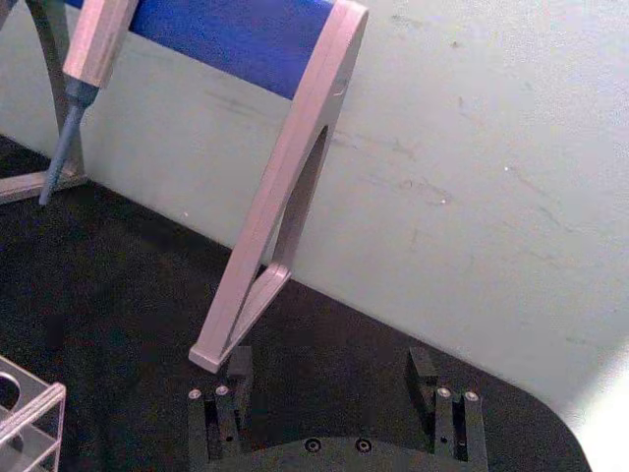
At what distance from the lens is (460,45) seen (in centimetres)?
33.6

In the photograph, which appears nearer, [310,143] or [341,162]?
[310,143]

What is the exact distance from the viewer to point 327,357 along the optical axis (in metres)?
0.358

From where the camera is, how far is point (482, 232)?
0.386 meters

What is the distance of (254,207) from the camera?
0.274m

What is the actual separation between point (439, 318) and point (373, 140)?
0.207 meters

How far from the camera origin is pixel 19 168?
0.452 metres

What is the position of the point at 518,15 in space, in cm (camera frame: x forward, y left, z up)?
(31.8, -17.1, 18.4)

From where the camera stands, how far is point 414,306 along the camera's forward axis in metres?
0.430

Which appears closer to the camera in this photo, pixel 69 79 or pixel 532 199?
pixel 69 79

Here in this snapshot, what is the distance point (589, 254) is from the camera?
1.203ft

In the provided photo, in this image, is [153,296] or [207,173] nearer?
[153,296]

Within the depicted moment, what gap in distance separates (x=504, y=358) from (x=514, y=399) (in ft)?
0.139

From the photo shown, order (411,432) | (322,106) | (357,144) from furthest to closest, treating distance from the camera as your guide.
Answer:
(357,144)
(411,432)
(322,106)

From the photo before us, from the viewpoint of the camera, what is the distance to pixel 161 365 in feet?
0.953

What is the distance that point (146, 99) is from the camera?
0.436m

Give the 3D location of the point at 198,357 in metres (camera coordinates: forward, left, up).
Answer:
(0.297, 0.088, -0.093)

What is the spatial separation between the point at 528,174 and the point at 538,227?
0.176 ft

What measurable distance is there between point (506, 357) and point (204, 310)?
12.84 inches

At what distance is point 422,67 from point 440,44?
2.3cm

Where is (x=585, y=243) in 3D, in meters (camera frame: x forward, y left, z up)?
(0.365, -0.260, -0.007)

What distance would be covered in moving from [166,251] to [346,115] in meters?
0.236

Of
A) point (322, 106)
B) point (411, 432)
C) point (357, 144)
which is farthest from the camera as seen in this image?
point (357, 144)
